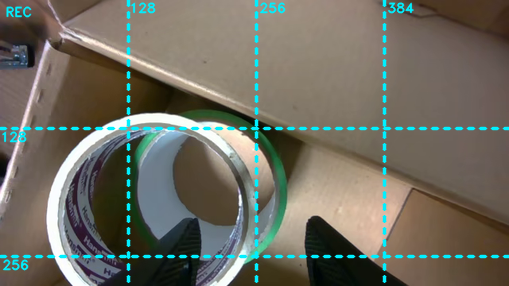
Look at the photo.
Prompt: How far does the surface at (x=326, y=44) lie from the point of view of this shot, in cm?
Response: 11.2cm

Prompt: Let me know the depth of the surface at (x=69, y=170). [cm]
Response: 10.0cm

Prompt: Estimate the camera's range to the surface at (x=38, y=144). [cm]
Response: 9.8cm

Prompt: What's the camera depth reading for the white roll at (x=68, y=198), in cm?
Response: 10.5cm

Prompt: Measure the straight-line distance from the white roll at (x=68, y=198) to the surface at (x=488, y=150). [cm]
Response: 16.1cm

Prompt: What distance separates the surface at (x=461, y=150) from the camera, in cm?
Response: 8.8cm

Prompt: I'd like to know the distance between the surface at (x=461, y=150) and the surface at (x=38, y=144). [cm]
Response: 15.5cm

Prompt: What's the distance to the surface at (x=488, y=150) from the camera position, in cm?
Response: 8.9cm

